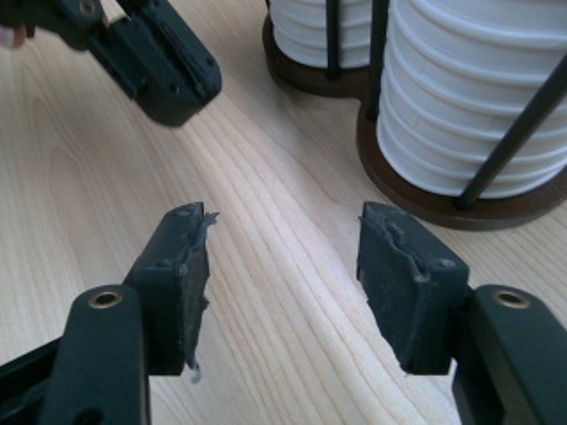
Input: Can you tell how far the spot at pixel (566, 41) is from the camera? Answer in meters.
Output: 0.103 m.
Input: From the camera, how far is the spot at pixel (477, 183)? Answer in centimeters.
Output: 15.8 cm.
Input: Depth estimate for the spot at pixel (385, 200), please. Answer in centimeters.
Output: 20.0 cm.
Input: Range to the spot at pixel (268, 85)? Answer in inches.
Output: 9.7 in.
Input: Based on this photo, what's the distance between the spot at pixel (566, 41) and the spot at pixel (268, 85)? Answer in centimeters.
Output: 16.8 cm.
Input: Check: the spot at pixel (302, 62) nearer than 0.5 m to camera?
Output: Yes.
